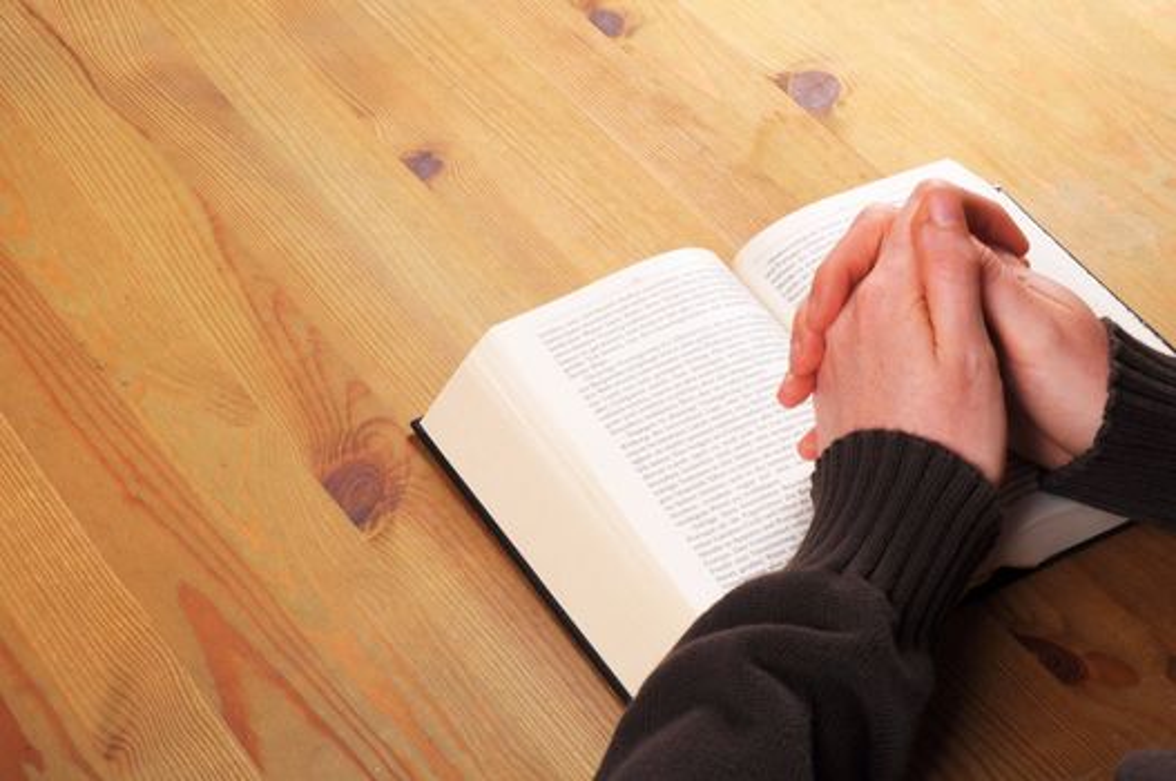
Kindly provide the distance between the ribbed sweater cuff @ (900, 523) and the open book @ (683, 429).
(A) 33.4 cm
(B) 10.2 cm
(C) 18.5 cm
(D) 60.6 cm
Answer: B
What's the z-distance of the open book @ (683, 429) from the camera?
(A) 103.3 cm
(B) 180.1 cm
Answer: A
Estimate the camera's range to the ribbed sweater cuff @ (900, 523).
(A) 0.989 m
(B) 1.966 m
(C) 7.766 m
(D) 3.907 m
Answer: A
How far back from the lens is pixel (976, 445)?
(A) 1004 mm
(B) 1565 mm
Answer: A
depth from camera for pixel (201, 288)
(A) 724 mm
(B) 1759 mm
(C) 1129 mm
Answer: C
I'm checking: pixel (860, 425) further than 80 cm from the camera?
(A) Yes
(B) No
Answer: A
